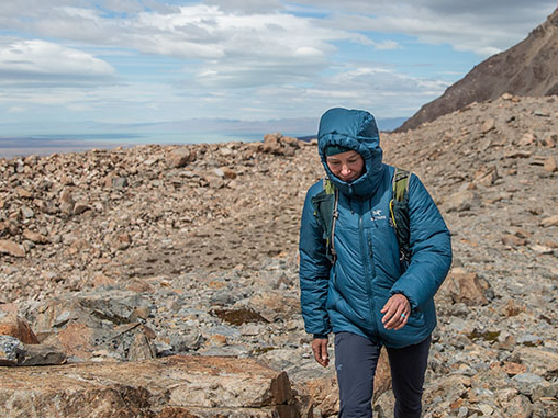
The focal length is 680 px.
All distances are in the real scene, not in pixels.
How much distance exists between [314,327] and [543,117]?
1906cm

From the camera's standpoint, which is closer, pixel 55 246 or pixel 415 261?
pixel 415 261

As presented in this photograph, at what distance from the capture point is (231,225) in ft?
59.6

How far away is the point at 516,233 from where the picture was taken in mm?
12795

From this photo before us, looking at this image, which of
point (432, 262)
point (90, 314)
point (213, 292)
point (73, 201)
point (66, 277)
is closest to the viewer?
point (432, 262)

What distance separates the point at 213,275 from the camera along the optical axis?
38.0ft

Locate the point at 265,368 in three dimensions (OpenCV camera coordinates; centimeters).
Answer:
(-6, 102, 451)

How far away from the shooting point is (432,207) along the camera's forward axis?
4.21m

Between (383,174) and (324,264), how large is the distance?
0.72m

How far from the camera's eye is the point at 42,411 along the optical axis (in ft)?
12.9

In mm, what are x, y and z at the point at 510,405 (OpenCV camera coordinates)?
(2132, 1820, 6069)

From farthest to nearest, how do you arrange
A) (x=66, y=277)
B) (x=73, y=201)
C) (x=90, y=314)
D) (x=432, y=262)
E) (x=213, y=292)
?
(x=73, y=201) → (x=66, y=277) → (x=213, y=292) → (x=90, y=314) → (x=432, y=262)

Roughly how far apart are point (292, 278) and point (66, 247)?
26.7 ft

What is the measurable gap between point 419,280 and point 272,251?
37.1 feet

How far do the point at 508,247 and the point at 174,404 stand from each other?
9.36 metres

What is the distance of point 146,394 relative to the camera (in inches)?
160

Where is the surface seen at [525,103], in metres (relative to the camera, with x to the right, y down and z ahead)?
(8.75, -3.75, 23.13)

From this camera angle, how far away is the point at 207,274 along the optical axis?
38.7ft

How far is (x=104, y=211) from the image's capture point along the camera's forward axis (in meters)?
18.7

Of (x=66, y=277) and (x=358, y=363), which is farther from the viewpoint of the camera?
(x=66, y=277)

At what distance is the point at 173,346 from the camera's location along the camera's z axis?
24.7 ft

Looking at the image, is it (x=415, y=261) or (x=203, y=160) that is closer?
(x=415, y=261)

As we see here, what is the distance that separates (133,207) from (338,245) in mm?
15099
